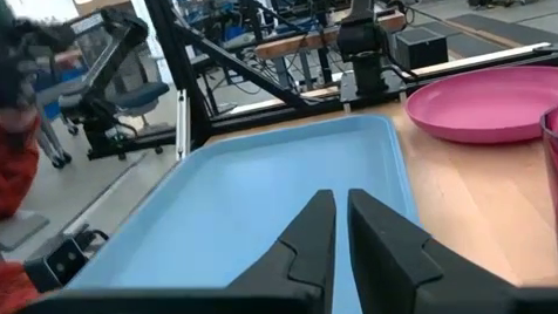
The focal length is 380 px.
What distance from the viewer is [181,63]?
30.31 inches

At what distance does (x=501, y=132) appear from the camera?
437mm

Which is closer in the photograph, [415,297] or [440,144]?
[415,297]

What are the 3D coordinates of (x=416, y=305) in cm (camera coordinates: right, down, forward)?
(2.2, 2.4, 6.0)

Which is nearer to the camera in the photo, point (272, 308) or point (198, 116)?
point (272, 308)

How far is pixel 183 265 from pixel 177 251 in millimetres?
33

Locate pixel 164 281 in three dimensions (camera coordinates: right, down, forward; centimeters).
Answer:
(-11.7, 12.8, 40.4)

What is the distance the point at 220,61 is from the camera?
757 mm

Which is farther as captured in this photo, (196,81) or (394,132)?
(196,81)

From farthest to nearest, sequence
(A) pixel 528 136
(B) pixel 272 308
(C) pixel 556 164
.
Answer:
(A) pixel 528 136, (C) pixel 556 164, (B) pixel 272 308

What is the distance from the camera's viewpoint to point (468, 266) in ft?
0.208

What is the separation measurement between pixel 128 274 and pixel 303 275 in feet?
1.384

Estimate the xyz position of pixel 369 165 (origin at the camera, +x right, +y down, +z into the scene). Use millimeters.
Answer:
(121, 11, 498)

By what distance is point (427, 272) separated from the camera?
0.202 feet

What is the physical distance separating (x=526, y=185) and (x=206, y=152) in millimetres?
491

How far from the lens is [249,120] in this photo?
78.2 cm

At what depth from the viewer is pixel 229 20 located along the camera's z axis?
2614 mm

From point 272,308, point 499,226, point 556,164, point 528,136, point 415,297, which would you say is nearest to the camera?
point 272,308

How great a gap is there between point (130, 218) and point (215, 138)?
1.034 feet

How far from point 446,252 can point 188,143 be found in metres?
0.723

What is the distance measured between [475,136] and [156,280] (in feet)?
1.329

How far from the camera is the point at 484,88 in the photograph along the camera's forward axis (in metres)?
0.599

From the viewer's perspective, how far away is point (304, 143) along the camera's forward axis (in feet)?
2.068
